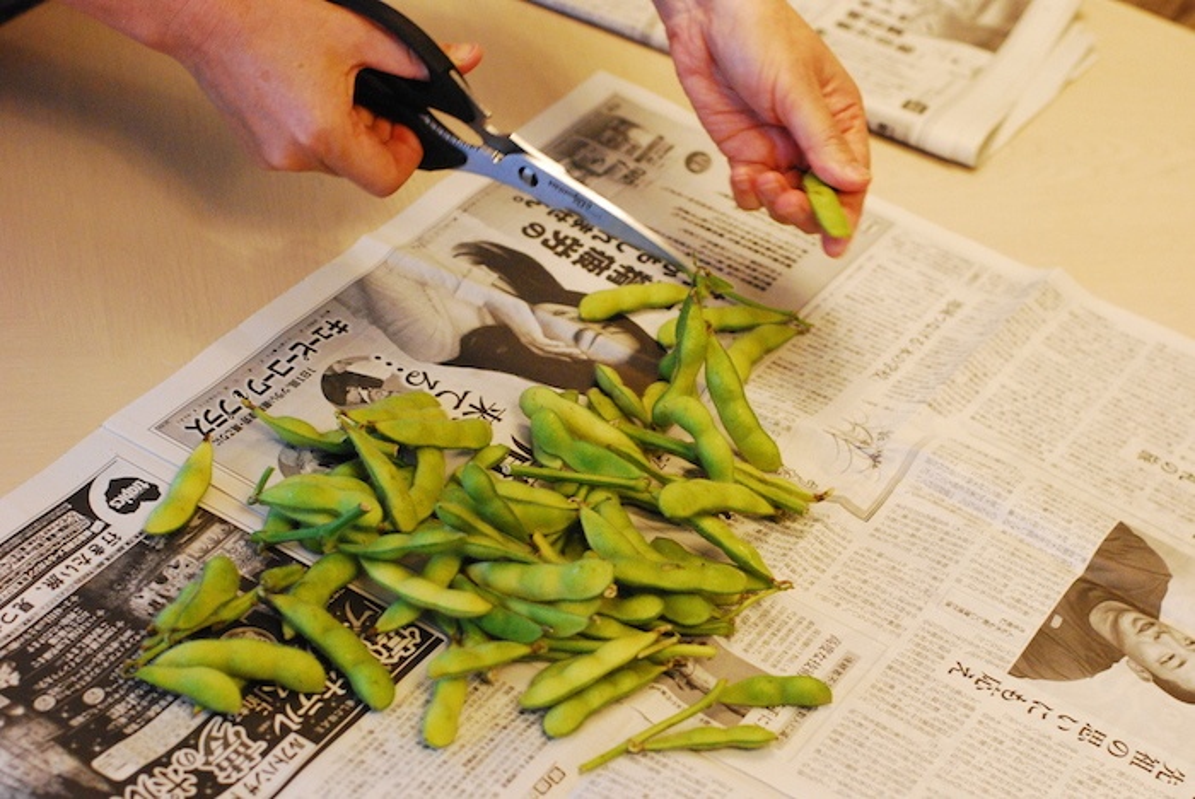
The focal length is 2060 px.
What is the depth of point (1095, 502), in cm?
77.5
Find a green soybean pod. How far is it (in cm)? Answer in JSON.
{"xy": [251, 661], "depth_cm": 67.1}
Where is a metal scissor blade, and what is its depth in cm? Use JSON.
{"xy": [569, 197], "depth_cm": 80.5}
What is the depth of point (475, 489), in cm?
70.4
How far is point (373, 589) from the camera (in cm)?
70.8
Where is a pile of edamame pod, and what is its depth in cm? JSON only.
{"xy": [518, 538], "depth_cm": 71.1}
